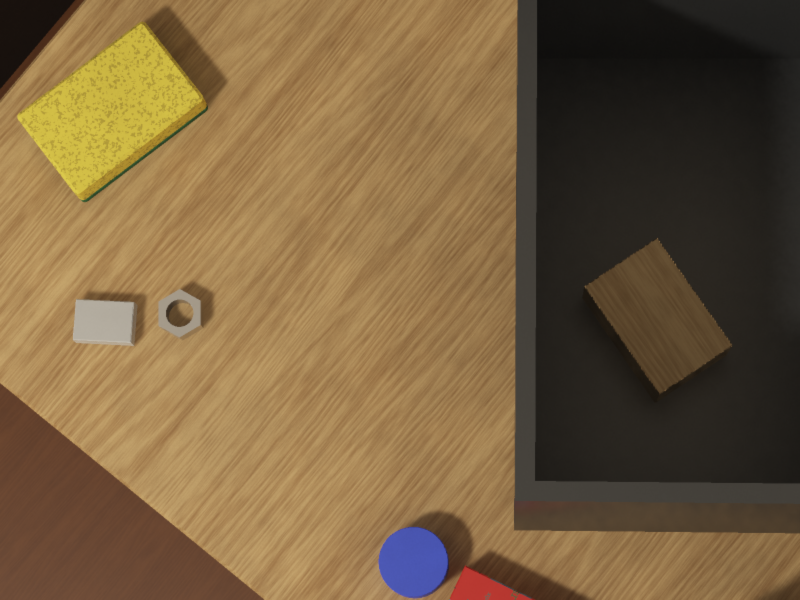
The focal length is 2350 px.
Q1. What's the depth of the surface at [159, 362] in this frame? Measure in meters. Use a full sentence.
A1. Seen from the camera, the surface at [159, 362] lies at a depth of 1.43 m.

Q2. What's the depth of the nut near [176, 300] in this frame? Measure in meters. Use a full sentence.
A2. Seen from the camera, the nut near [176, 300] lies at a depth of 1.42 m.

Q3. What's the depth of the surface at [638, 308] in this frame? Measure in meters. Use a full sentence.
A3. Seen from the camera, the surface at [638, 308] lies at a depth of 1.38 m.

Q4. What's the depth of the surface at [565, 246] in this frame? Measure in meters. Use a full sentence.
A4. Seen from the camera, the surface at [565, 246] lies at a depth of 1.43 m.

